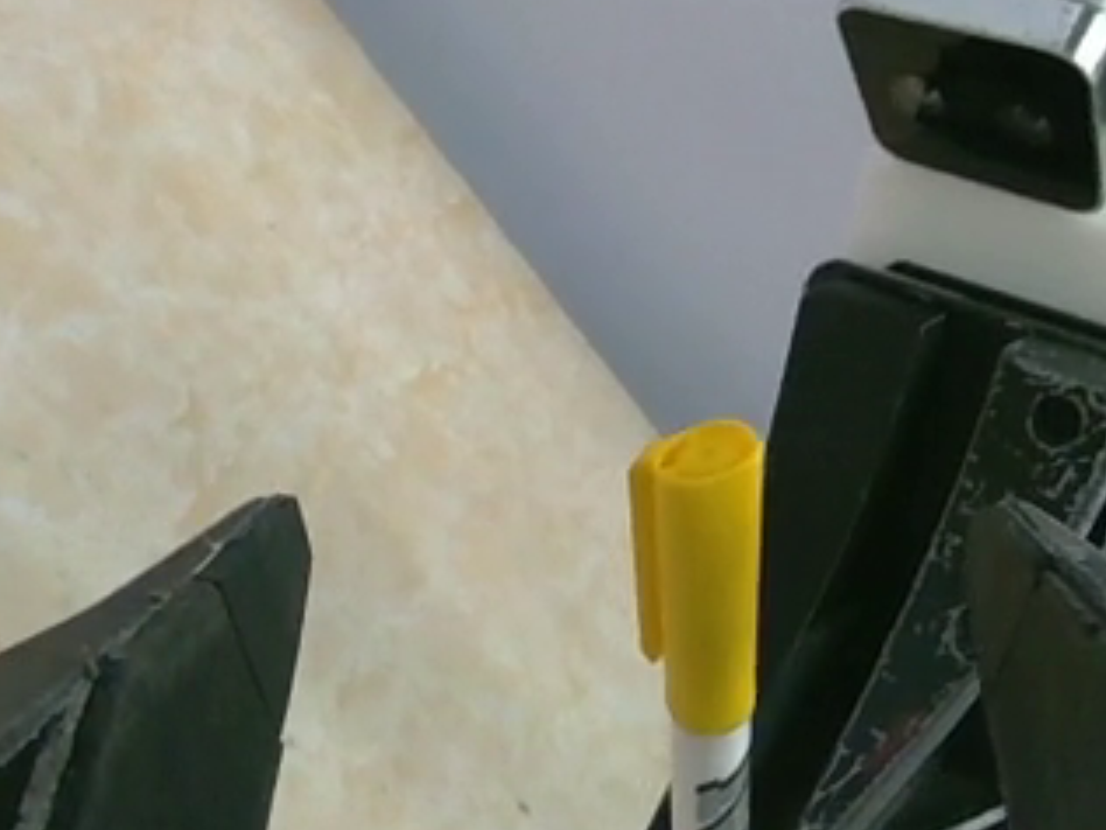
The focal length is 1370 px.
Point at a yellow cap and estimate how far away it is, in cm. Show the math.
Pixel: (698, 481)
Edges: (638, 577), (757, 577)
Size in the image = 757 - 638 = 119 px
Physical size ≈ 1.3 cm
Depth = focal length · physical size / size in the image = 1370 · 1.3 / 119 = 15.0 cm
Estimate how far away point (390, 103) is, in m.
0.791
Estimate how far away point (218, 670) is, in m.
0.118
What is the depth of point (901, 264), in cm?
23.4
